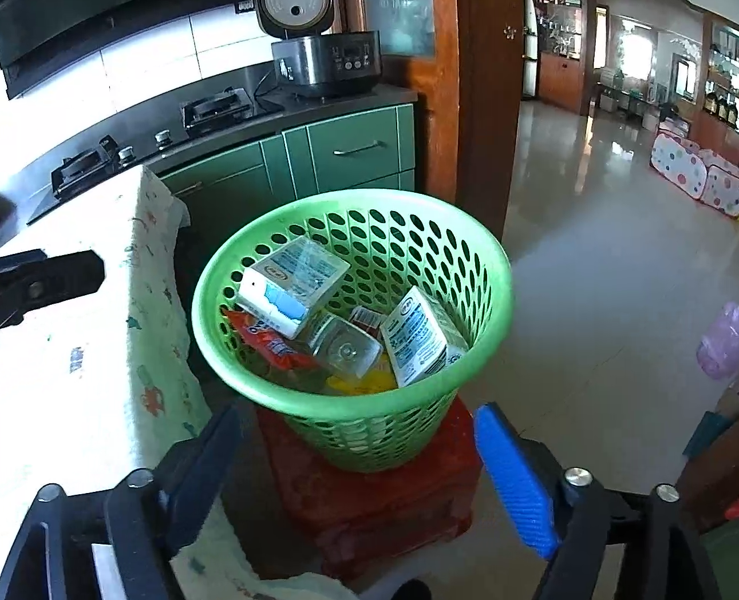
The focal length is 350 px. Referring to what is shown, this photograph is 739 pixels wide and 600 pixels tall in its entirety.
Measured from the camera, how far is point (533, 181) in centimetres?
211.2

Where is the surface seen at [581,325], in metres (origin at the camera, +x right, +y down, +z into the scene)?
(0.835, 0.090, 1.207)

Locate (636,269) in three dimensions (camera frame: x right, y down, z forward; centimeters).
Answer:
(138.0, -17.4, 143.1)

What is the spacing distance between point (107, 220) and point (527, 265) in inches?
60.19

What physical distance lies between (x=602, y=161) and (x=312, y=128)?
2929 millimetres

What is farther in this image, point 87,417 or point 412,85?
point 412,85

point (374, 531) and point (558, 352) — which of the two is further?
point (558, 352)

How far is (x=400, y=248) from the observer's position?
1.343ft

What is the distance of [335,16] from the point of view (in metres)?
0.980

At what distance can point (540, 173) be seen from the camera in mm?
2216

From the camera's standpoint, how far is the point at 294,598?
0.573ft

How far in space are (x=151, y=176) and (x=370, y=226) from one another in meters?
0.502

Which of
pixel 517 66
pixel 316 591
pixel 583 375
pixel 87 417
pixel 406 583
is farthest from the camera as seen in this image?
pixel 583 375

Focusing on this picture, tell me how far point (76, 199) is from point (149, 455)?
0.663 m

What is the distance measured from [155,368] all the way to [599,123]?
17.080ft

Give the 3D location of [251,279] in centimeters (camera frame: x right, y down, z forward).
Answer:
(-10.0, -1.8, 28.9)

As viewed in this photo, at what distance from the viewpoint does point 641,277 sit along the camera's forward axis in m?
1.391

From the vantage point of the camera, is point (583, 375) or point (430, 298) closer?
point (430, 298)

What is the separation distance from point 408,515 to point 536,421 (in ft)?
2.274

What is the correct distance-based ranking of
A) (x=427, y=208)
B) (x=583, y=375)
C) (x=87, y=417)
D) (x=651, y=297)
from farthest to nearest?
(x=651, y=297), (x=583, y=375), (x=427, y=208), (x=87, y=417)

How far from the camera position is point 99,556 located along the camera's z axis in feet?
0.349

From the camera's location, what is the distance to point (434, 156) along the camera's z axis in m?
0.998

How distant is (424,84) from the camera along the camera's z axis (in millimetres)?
881
